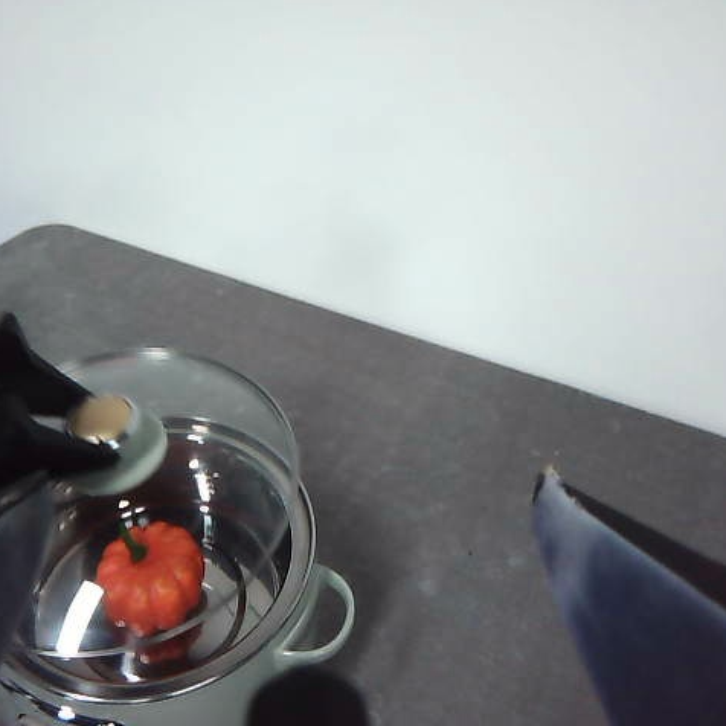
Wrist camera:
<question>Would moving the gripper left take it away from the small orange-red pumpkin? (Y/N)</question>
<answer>N.</answer>
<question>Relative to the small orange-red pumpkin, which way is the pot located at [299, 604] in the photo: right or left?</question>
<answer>Right.</answer>
